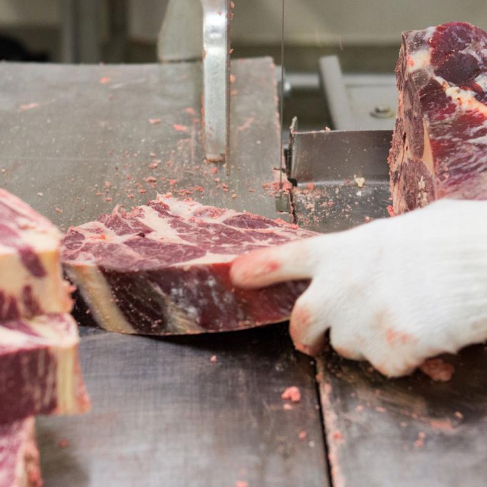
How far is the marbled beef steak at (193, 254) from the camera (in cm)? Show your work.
Edges: (64, 233), (313, 233)
Actual size ≈ 17.7 cm
Size in pixels = 313 − 64 = 249 px
Focal length ≈ 1870 px
Distance from the camera = focal length × actual size / size in pixels = 1870 × 17.7 / 249 = 132.9 cm
